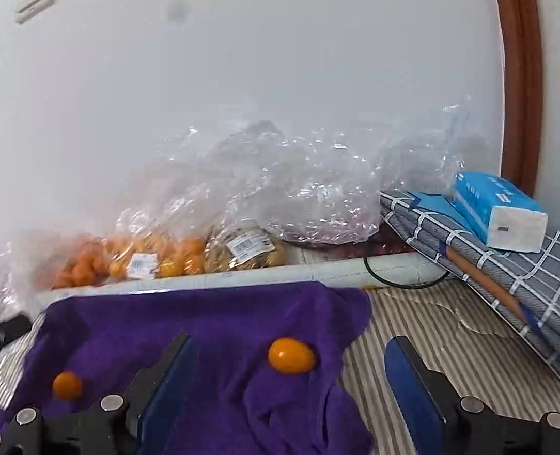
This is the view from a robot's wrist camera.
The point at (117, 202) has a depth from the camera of 0.482 m.
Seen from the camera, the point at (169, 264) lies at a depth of 0.408 m.
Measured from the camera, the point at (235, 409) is 0.232 m away.
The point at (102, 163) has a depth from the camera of 0.458 m.
